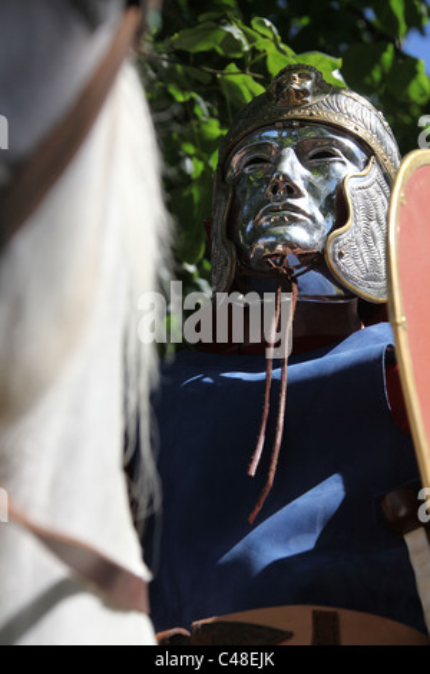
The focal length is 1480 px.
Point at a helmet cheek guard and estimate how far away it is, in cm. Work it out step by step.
Location: (363, 235)
Opposite edges: (359, 296), (373, 157)
Size in pixels = √((373 − 359)² + (296 − 157)²) = 140 px
Real size ≈ 16.4 cm
Depth = focal length × real size ÷ size in pixels = 1480 × 16.4 ÷ 140 = 173.4 cm
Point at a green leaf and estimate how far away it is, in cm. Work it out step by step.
Location: (198, 38)
Opposite edges: (172, 45), (224, 32)
Size in pixels = √((224 − 172)² + (45 − 32)²) = 54 px
Real size ≈ 7.2 cm
Depth = focal length × real size ÷ size in pixels = 1480 × 7.2 ÷ 54 = 197.3 cm
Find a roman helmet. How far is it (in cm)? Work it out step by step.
Location: (356, 191)
Opposite edges: (293, 65), (353, 294)
Size in pixels = √((353 − 293)² + (294 − 65)²) = 237 px
Real size ≈ 28.8 cm
Depth = focal length × real size ÷ size in pixels = 1480 × 28.8 ÷ 237 = 179.8 cm
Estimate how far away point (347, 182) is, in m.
1.735
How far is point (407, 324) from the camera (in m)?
1.371
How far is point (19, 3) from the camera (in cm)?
94.6
